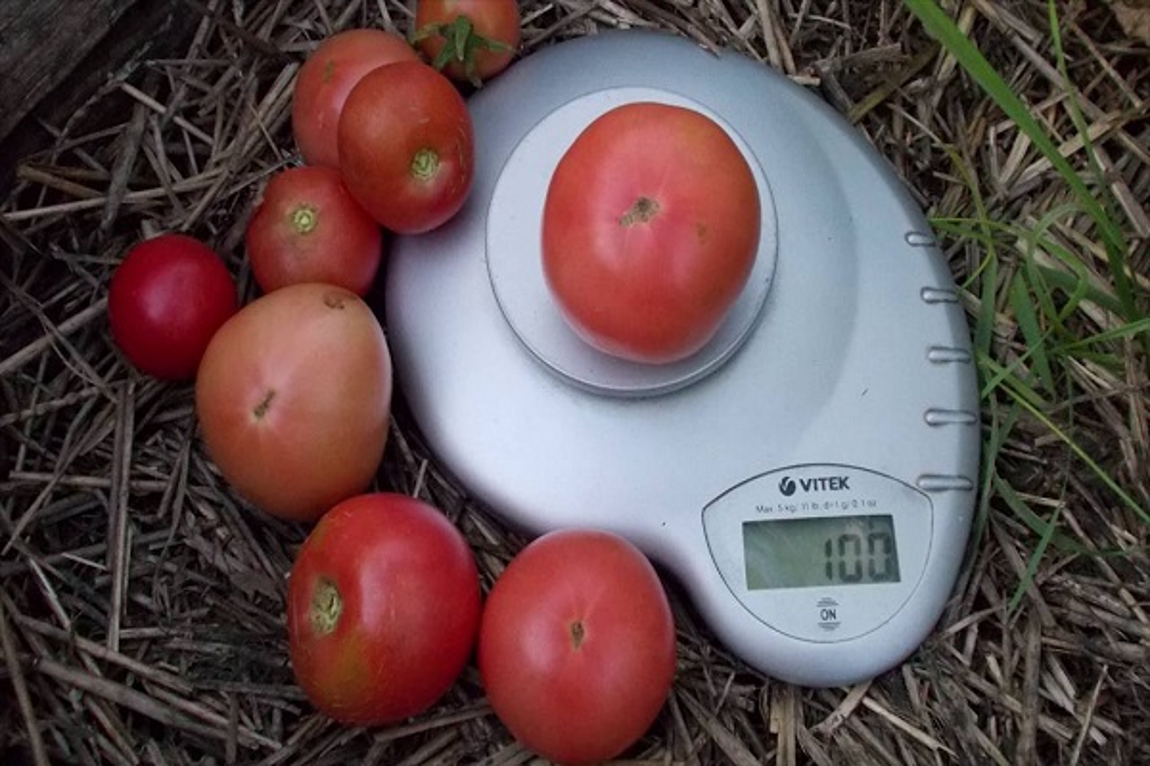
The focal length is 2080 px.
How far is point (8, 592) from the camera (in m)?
0.59
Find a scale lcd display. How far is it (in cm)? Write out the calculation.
Position in the image: (821, 552)
Endpoints: (744, 554), (897, 548)
Span in the image = √((897 - 744)² + (554 - 548)²) = 153 px
True span ≈ 4.3 cm
Distance from the camera = focal length · true span / span in the image = 2080 · 4.3 / 153 = 58.5 cm
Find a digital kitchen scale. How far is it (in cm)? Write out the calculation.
Position in the image: (736, 422)
Endpoints: (472, 100), (943, 600)
Span in the image = √((943 - 472)² + (600 - 100)²) = 687 px
True span ≈ 19.6 cm
Distance from the camera = focal length · true span / span in the image = 2080 · 19.6 / 687 = 59.3 cm
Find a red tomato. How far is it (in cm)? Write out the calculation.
Position in the image: (650, 230)
Endpoints: (633, 359), (666, 106)
Span in the image = √((666 - 633)² + (359 - 106)²) = 255 px
True span ≈ 6.7 cm
Distance from the camera = focal length · true span / span in the image = 2080 · 6.7 / 255 = 54.7 cm
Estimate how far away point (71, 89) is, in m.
0.61
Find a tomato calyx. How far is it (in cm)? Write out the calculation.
Position in the image: (460, 45)
Endpoints: (416, 31), (508, 52)
Span in the image = √((508 - 416)² + (52 - 31)²) = 94 px
True span ≈ 2.7 cm
Distance from the camera = focal length · true span / span in the image = 2080 · 2.7 / 94 = 59.7 cm
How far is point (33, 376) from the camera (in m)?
0.61
